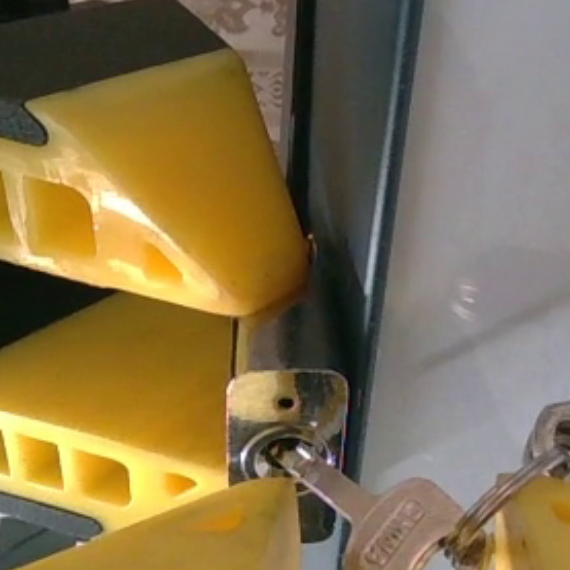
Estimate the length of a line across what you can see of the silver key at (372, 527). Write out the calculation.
Actual span ≈ 1.2 cm
Edges: (344, 556), (421, 479)
Span in the image = sqrt((421 - 344)^2 + (556 - 479)^2) = 109 px
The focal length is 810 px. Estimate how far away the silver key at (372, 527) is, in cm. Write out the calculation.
Depth = focal length * actual span / span in the image = 810 * 1.2 / 109 = 8.9 cm
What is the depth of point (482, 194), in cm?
9.8
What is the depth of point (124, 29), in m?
0.13
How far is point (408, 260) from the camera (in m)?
0.10
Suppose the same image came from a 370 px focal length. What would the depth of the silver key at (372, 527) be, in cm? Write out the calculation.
Depth = focal length * actual span / span in the image = 370 * 1.2 / 109 = 4.1 cm
